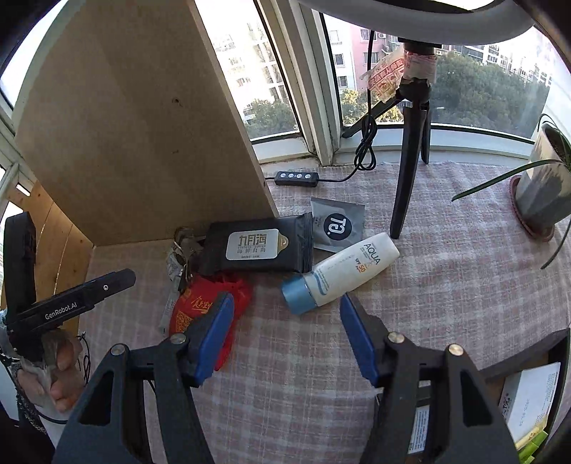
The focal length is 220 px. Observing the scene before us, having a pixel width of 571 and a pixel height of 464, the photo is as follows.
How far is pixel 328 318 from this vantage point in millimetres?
233

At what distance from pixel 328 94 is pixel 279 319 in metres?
0.287

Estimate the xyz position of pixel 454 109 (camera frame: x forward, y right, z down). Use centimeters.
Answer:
(24.5, 28.9, -21.9)

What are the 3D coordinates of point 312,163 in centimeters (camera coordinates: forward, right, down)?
(32.9, 4.2, -11.5)

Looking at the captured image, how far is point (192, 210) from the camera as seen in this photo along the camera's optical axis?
10.54 inches

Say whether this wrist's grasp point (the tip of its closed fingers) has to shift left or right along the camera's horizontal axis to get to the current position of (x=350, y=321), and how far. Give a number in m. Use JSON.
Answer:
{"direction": "right", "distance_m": 0.029}

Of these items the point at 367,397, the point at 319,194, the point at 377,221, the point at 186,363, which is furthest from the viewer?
the point at 319,194

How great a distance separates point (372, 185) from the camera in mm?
289

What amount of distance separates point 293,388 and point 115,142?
34.5cm

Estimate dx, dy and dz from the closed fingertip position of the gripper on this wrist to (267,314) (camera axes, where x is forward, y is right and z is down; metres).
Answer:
(0.125, -0.023, 0.058)

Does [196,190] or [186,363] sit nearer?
[186,363]

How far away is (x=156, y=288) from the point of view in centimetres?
31.8

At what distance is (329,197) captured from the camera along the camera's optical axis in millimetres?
299

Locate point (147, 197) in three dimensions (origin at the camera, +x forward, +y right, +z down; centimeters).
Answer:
(24.6, -18.3, -5.3)

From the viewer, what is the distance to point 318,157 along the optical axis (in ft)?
1.040

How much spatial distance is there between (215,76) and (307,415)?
0.347 metres

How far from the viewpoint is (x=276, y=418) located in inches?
7.59

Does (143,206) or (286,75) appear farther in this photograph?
(143,206)

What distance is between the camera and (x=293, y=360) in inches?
8.74

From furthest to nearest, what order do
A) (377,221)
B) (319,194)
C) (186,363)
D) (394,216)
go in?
(319,194) > (377,221) > (394,216) > (186,363)

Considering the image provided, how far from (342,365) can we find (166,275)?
29.4 cm

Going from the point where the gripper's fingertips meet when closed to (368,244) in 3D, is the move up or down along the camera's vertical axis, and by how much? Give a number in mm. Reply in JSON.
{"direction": "up", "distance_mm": 28}

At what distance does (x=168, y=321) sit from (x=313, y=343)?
22.0 centimetres

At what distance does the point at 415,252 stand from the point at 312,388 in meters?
0.200

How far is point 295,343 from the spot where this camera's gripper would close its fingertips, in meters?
0.133

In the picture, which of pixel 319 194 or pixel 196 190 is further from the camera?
pixel 319 194

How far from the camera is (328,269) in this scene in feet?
0.765
